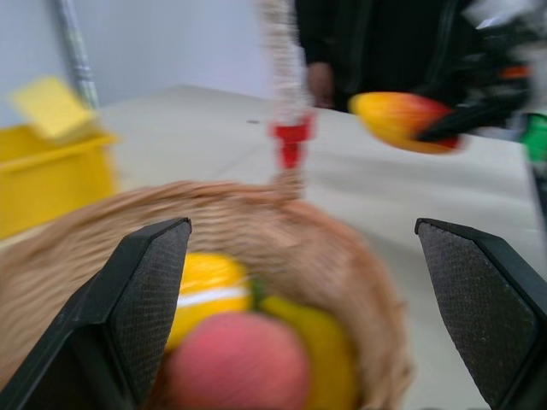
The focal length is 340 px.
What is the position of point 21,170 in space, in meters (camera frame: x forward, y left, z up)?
(0.330, 0.251, 0.036)

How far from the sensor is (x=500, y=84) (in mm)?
241

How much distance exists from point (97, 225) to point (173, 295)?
0.520ft

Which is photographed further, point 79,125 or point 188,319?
point 79,125

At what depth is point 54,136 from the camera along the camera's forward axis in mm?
339

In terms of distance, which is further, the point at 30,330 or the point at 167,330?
the point at 30,330

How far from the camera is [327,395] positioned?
17.8 cm

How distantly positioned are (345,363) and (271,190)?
11.8 centimetres

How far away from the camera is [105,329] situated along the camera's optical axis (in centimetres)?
5.7

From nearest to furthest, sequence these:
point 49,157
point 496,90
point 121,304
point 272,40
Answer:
point 121,304 < point 272,40 < point 496,90 < point 49,157

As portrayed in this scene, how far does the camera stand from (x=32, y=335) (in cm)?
18.0

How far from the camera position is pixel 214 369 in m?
0.157

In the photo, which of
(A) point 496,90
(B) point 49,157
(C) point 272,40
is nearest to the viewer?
(C) point 272,40

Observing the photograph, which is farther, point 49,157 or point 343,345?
point 49,157

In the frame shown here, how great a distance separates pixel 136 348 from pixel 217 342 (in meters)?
0.108

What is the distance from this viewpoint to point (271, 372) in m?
0.159

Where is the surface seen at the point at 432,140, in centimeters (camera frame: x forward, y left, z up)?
(28.0, -13.2, 5.5)

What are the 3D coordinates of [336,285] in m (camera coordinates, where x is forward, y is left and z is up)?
(0.219, -0.040, -0.052)

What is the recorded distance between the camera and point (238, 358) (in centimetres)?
16.0

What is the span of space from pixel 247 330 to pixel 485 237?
0.418 feet

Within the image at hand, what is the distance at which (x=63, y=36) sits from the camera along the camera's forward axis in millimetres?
840
